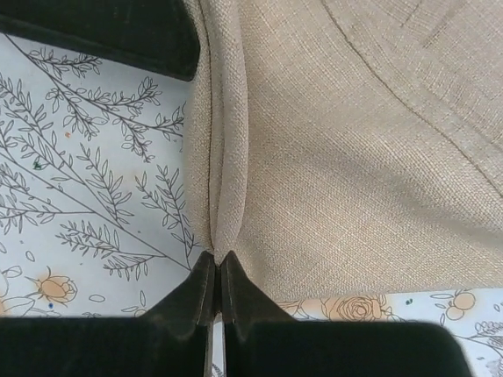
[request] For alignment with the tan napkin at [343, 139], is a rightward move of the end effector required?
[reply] Yep.
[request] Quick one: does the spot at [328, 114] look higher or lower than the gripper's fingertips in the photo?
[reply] The spot at [328, 114] is higher in the photo.
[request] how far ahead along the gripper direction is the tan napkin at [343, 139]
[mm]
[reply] Still 29 mm.
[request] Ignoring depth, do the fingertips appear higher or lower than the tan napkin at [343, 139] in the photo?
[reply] The fingertips are lower in the photo.
